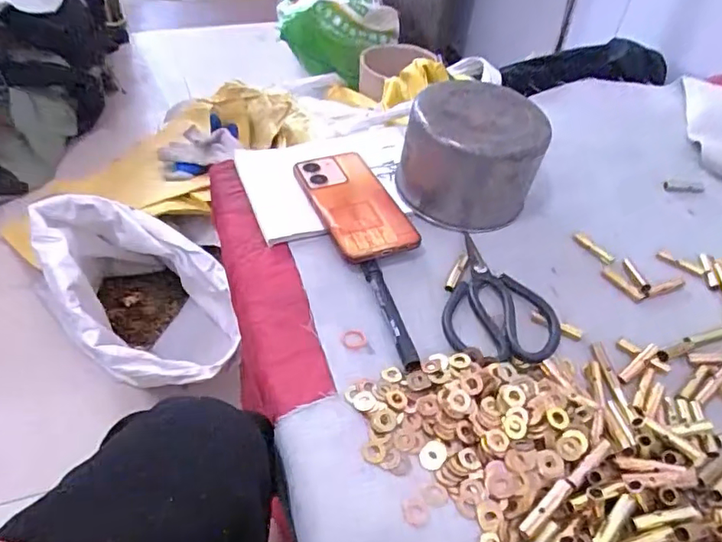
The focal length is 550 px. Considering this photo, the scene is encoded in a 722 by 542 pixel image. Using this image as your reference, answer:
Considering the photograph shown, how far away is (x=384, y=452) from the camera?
0.385 metres

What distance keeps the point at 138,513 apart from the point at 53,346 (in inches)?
27.07

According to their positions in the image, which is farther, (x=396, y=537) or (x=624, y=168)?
(x=624, y=168)

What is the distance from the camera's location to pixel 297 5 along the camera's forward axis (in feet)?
4.840

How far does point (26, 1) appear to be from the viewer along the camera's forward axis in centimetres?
94.1

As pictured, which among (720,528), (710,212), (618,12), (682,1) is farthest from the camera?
(618,12)

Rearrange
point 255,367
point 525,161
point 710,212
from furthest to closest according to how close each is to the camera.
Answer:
point 710,212, point 525,161, point 255,367

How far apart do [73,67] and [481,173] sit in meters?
0.949

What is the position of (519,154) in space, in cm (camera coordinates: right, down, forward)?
(14.0, -10.3, 48.6)

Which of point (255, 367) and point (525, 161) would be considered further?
point (525, 161)

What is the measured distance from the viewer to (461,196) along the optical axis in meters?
0.512

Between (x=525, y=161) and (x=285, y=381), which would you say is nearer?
(x=285, y=381)

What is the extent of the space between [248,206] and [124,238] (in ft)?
0.963

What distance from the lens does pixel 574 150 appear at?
60.8cm

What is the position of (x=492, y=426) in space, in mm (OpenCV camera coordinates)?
(93, 111, 389)

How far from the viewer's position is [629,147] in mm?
618

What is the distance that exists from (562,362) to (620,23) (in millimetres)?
805

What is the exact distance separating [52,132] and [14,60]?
15.7 centimetres

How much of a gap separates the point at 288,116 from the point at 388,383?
30.88 inches

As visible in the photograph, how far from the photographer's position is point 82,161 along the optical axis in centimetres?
121.6

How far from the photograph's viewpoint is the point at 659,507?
346 millimetres

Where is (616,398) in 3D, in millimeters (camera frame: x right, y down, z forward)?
(196, 98, 423)

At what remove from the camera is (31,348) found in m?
0.906
